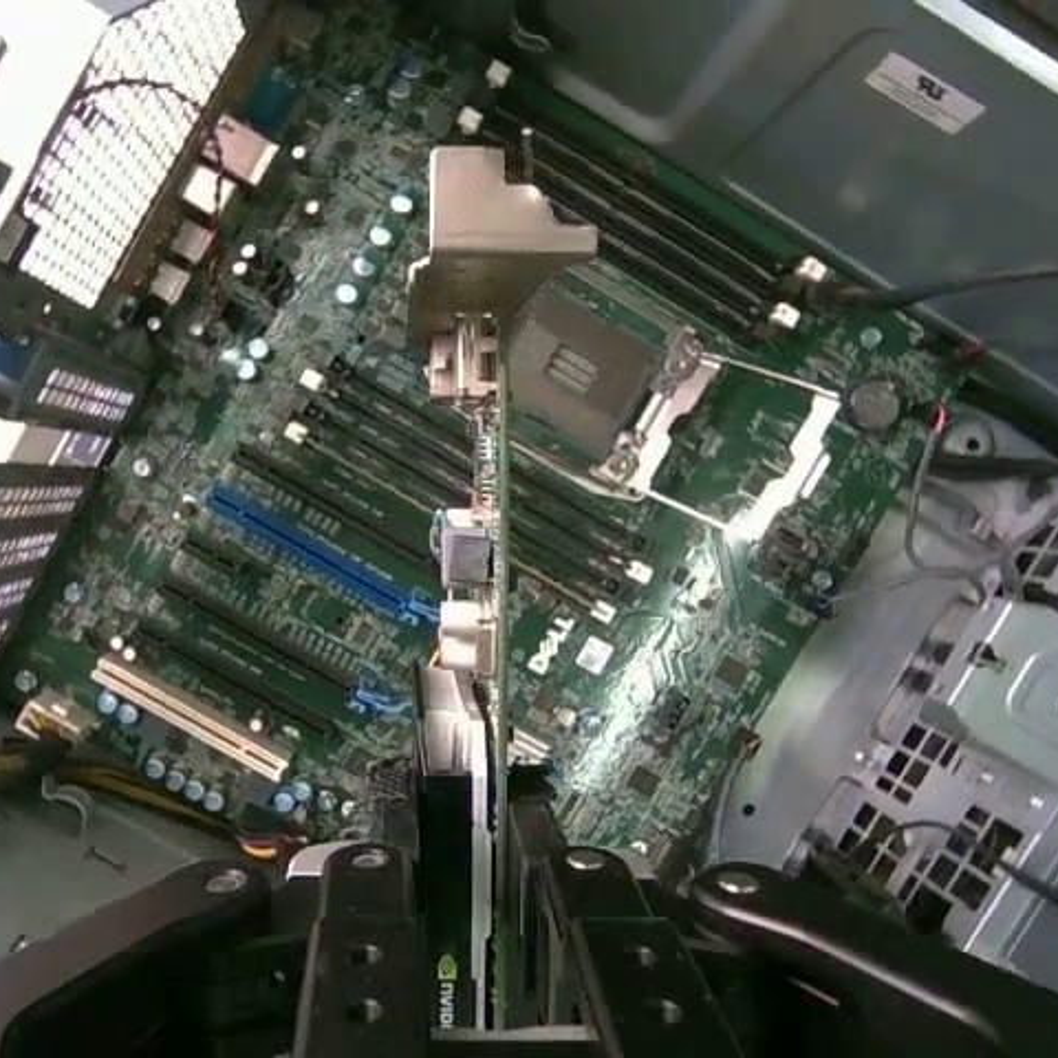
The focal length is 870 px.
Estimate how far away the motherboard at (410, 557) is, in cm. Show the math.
Real span ≈ 30.9 cm
Edges: (260, 816), (646, 151)
Span in the image = √((646 − 260)² + (816 − 151)²) = 769 px
Distance from the camera = focal length × real span / span in the image = 870 × 30.9 / 769 = 35.0 cm
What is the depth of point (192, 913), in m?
0.093
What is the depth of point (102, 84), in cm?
22.4
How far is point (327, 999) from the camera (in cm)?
7.6
